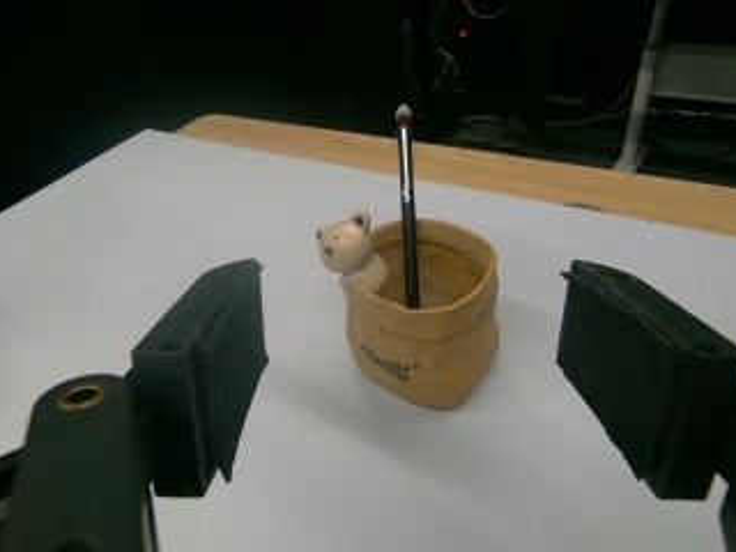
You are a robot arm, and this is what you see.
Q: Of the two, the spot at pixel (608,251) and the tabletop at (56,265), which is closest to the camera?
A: The spot at pixel (608,251).
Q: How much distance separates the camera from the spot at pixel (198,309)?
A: 8.0 cm.
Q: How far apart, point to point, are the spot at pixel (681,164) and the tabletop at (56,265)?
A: 178.2 cm.
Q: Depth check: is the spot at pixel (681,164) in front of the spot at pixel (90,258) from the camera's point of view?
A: No.
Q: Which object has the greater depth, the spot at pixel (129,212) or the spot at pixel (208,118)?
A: The spot at pixel (208,118).
